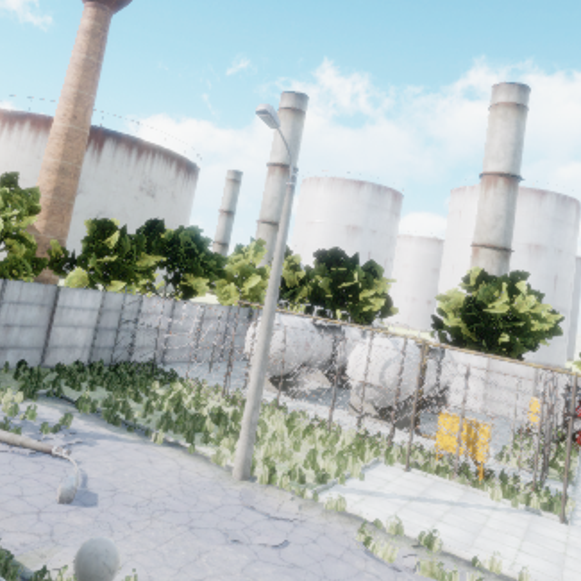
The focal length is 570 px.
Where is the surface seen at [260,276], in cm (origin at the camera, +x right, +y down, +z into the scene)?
(-250, -133, 4454)

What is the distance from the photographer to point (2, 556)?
1008 cm

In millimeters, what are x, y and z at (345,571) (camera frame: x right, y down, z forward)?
(1055, 5649, 13037)

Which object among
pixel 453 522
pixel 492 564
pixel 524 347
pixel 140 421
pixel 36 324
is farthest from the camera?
pixel 524 347

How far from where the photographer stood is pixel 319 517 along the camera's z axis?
15.6 meters

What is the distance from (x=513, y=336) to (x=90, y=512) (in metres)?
36.3

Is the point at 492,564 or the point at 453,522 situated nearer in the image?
the point at 492,564

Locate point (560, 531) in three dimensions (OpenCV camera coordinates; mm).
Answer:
(7768, 6831, 18842)

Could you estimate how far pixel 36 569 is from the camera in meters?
10.3

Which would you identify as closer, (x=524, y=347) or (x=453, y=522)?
(x=453, y=522)

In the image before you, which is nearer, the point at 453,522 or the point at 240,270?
the point at 453,522

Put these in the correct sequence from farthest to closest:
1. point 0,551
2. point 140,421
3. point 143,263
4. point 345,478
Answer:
point 143,263 > point 140,421 > point 345,478 > point 0,551

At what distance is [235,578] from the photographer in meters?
11.7

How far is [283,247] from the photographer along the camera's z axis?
675 inches

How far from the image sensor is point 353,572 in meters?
13.0

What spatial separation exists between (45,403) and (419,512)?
12771mm

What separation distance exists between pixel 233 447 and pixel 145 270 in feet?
56.1

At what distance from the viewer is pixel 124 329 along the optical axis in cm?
2968

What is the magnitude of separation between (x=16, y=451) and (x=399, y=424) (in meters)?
18.4

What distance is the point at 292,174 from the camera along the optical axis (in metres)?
17.1

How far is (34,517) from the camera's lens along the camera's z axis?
12115 mm

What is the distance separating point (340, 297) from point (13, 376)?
26.2 metres

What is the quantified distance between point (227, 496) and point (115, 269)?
18.6 meters
